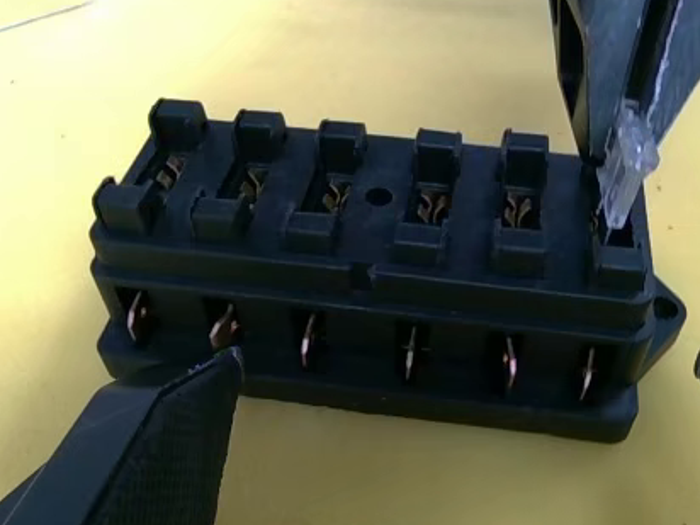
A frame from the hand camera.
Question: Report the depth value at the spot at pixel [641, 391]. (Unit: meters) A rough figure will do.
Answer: About 0.12 meters.

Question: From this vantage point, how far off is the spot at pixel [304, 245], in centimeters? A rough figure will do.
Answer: About 11 centimeters.

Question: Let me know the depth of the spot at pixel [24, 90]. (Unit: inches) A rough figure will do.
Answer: About 8 inches.

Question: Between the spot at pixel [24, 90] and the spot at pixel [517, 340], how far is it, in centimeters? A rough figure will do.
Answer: About 16 centimeters.

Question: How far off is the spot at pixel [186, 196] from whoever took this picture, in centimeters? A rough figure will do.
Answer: About 12 centimeters.

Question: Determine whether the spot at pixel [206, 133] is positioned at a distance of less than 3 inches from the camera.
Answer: No.

